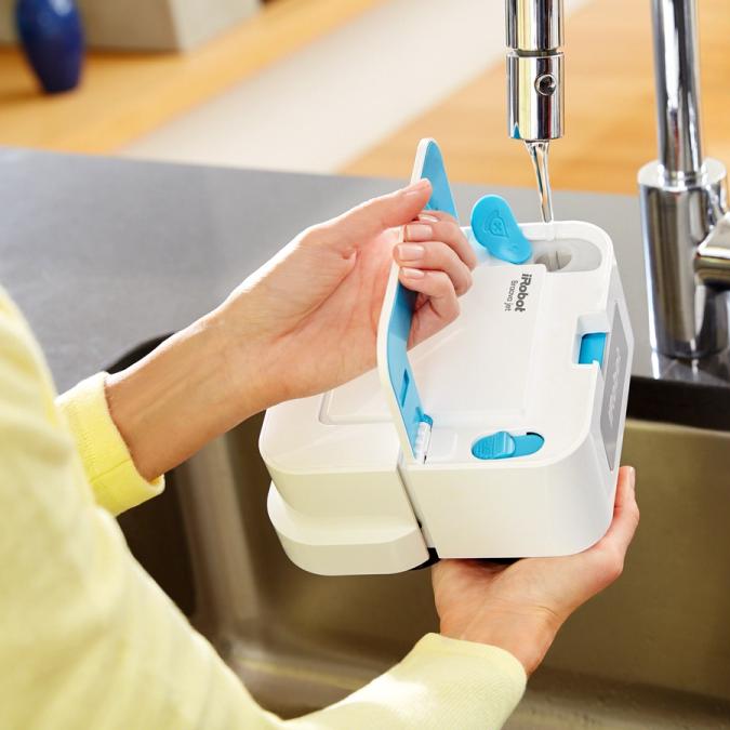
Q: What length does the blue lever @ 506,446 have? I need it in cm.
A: Around 3 cm, longest side.
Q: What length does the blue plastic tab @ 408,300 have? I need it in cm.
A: Around 14 cm, longest side.
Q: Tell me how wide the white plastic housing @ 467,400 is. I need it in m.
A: About 0.19 m across.
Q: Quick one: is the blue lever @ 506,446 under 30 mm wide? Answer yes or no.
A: yes
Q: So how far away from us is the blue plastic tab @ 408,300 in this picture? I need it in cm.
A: Estimated at 93 cm.
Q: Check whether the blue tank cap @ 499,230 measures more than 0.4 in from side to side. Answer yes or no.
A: yes
